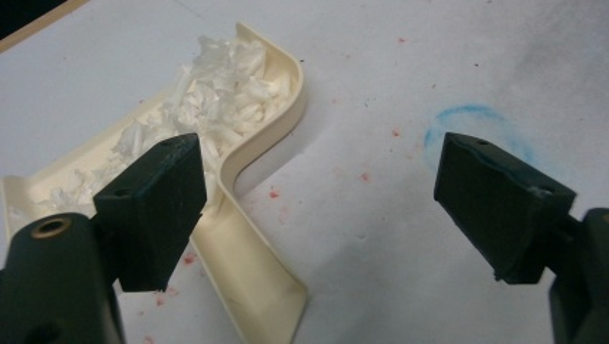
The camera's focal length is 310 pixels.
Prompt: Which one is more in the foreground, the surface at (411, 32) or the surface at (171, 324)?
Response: the surface at (171, 324)

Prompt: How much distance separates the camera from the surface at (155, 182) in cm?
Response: 7.2 cm

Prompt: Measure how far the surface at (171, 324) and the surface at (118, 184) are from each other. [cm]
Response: 9.0 cm

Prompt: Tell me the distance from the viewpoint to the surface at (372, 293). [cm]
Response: 12.4 cm

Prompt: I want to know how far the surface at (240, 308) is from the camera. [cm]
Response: 13.1 cm

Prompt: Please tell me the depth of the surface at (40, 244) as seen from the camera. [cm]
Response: 6.0 cm

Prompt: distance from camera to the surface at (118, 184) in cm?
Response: 7.1 cm

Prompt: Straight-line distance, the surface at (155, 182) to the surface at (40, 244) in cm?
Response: 2.4 cm

